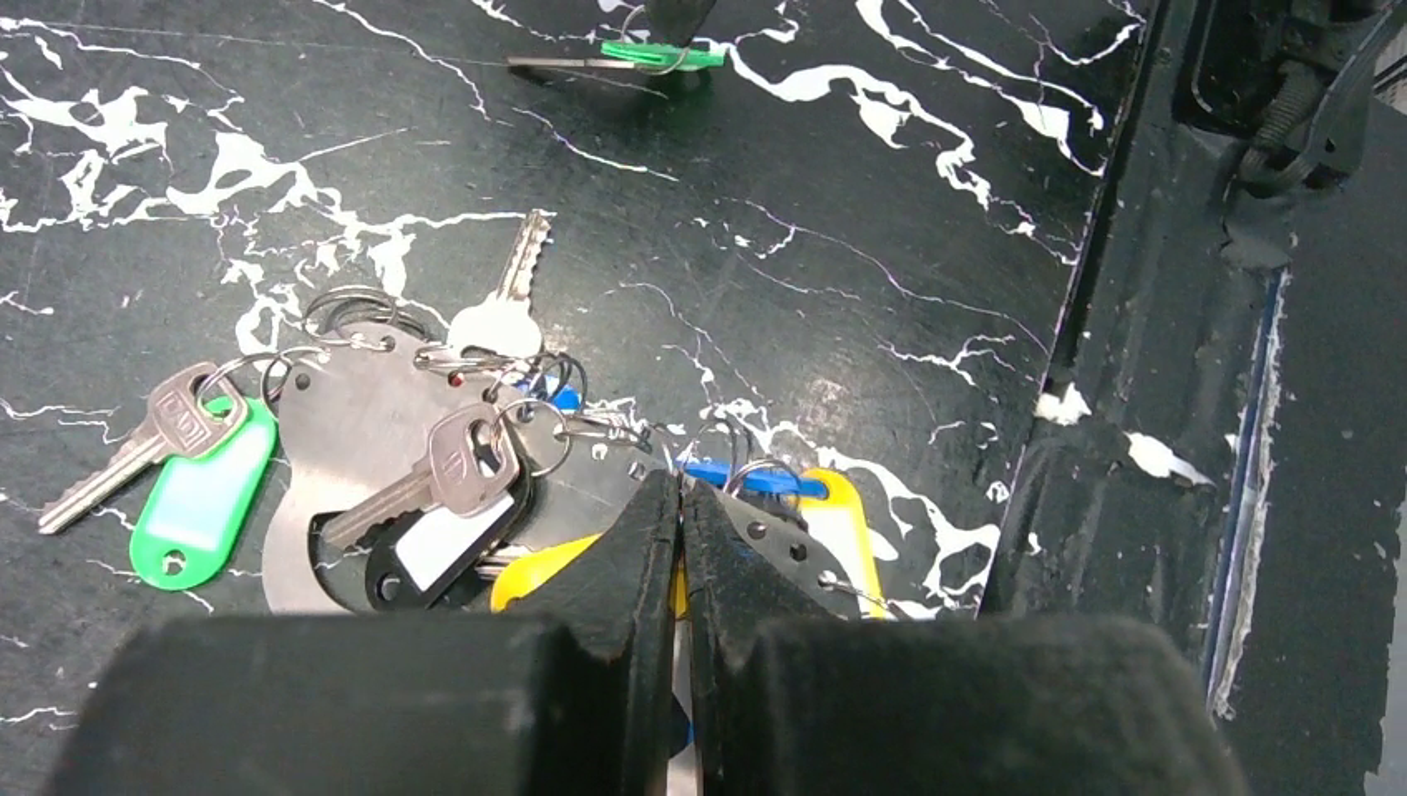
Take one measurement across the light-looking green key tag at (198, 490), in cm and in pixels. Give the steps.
True size ≈ 2.4 cm
Opposite edges: (161, 472), (246, 513)
Apparent size = √((246 - 161)² + (513 - 472)²) = 94 px
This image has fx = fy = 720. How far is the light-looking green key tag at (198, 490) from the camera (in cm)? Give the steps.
Distance from the camera = focal length · true size / apparent size = 720 · 2.4 / 94 = 18.4 cm
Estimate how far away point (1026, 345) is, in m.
0.224
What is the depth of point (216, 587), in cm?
17.1
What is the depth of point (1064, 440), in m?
0.221
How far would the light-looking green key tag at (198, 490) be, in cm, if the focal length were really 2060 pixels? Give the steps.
Distance from the camera = focal length · true size / apparent size = 2060 · 2.4 / 94 = 52.6 cm
